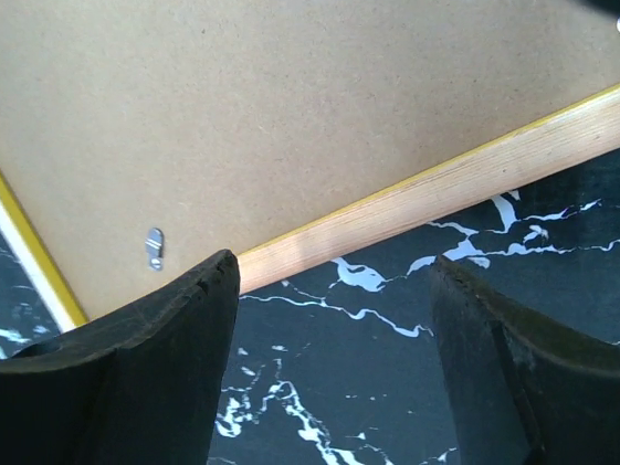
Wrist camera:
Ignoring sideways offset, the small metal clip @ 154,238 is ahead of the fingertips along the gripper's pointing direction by 5.0 centimetres.
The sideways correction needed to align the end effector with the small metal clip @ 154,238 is 8.5 centimetres to the left.
